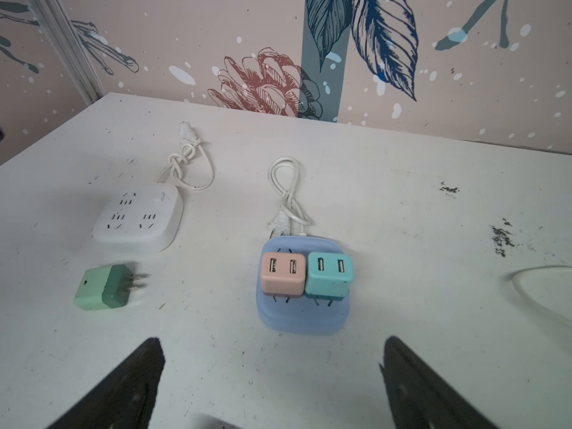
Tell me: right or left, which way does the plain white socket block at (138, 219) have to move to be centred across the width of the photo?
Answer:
right
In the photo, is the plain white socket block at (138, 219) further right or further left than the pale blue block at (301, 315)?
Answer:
left
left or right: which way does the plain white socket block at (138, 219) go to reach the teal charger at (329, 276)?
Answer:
right
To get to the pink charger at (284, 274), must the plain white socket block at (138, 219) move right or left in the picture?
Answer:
right
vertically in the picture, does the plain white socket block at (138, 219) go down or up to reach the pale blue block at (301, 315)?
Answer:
down
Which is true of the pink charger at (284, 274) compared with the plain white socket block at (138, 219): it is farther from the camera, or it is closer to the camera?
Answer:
closer
